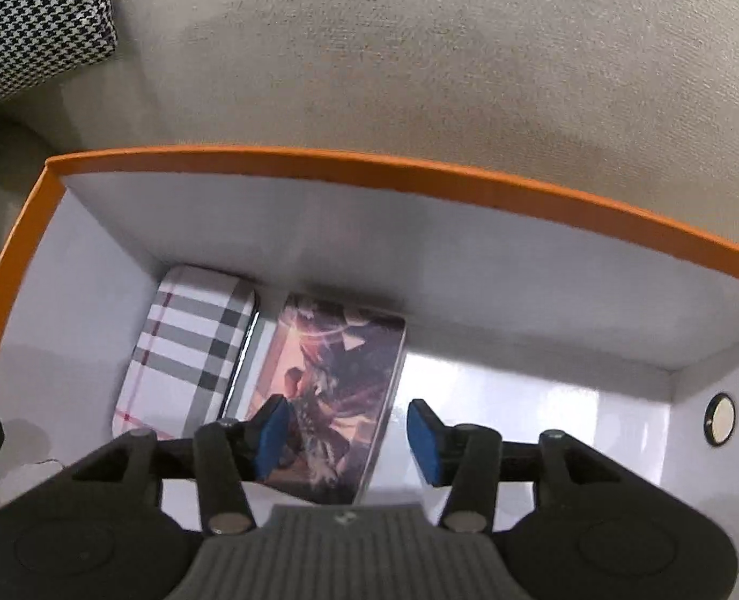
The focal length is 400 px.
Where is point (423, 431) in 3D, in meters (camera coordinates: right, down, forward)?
(0.014, 0.034, 0.100)

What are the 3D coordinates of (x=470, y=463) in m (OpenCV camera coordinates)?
(0.021, 0.033, 0.076)

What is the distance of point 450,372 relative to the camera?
0.170m

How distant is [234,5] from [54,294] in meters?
0.143

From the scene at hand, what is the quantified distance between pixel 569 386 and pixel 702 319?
69 mm

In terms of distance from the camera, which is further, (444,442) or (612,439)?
(612,439)

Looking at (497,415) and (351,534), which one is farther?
(497,415)

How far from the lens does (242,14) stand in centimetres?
13.6

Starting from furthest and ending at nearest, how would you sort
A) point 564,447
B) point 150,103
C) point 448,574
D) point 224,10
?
point 150,103 > point 224,10 > point 564,447 > point 448,574

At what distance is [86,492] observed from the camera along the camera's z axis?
0.053 m

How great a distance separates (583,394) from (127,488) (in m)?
0.173

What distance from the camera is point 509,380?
0.166 m

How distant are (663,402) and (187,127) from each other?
29.9 centimetres

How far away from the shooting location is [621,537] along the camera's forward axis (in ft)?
0.154

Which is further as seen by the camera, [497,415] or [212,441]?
[497,415]

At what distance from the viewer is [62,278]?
0.127 m

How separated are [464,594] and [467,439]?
48 millimetres

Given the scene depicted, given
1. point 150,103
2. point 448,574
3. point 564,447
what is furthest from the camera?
point 150,103

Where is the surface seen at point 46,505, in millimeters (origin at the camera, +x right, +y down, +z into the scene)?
(-57, 36, 47)

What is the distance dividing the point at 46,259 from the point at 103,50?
137mm

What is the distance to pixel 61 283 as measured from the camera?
12.7cm

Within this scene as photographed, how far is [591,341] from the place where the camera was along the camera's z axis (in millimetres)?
151

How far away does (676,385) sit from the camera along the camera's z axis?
15.1 cm
